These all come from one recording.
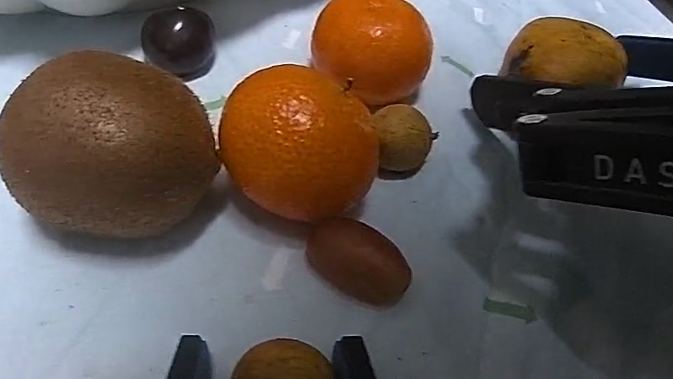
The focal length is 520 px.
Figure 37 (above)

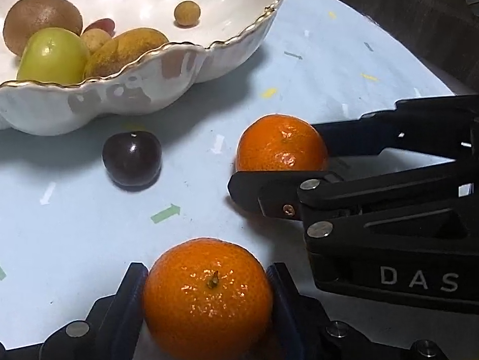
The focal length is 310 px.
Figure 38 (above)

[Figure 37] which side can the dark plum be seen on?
left

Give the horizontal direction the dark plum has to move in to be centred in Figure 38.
right

